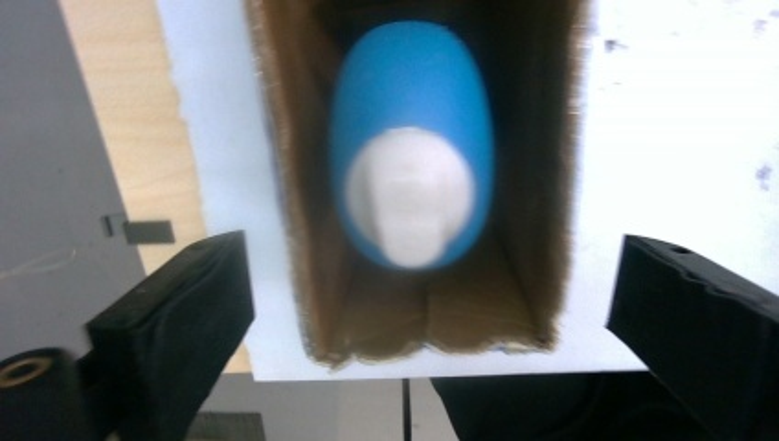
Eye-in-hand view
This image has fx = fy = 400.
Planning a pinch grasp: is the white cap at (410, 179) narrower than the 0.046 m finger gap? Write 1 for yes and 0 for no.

1

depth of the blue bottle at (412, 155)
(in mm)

Looks like 96 mm.

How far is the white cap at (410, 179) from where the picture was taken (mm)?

Estimated at 95 mm.

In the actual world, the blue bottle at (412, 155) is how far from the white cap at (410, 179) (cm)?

Approximately 0.6 cm.

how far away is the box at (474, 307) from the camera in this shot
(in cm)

Maybe 17.1 cm.

